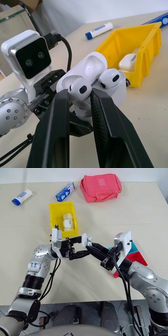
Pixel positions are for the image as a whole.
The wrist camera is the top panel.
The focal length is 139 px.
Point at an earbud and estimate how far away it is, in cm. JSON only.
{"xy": [80, 88], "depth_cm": 9.8}
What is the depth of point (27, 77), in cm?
17.2
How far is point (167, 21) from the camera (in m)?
0.488
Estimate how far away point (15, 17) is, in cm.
108.2
